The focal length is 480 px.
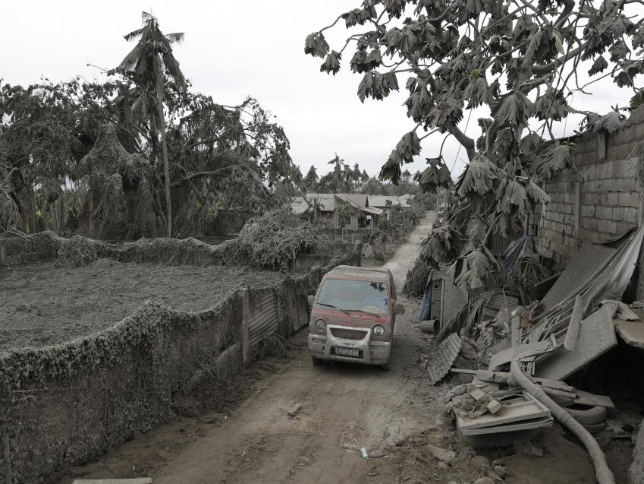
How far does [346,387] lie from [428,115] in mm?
6836

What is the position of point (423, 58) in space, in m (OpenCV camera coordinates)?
(2.97, -5.35, 13.91)

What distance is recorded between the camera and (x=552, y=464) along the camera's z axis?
529cm

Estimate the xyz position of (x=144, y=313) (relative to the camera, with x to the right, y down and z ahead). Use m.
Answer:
(-2.39, 0.96, 6.40)

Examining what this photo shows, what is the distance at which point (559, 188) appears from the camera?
12233 millimetres

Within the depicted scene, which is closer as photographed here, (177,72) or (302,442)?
(302,442)

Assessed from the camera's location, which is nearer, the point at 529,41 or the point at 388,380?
the point at 388,380

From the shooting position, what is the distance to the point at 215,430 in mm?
6842

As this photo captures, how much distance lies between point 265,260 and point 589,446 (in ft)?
52.9

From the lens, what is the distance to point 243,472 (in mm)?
5655

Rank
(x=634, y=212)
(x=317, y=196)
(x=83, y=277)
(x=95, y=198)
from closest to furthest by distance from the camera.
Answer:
(x=634, y=212)
(x=83, y=277)
(x=95, y=198)
(x=317, y=196)

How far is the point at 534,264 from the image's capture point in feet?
38.5

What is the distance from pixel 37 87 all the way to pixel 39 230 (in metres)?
19.0

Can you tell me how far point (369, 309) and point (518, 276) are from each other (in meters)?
4.37

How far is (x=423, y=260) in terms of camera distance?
10447mm

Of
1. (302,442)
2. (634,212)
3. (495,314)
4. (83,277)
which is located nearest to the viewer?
(302,442)

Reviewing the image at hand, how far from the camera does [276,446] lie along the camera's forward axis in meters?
6.41

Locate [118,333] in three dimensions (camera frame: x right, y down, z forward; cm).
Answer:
(-248, 112, 581)

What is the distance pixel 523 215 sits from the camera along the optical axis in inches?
351

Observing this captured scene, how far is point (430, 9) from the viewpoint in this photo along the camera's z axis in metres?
13.6

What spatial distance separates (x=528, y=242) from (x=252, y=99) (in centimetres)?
2234

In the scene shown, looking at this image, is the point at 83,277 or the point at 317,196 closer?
the point at 83,277

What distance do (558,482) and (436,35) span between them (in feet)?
40.1
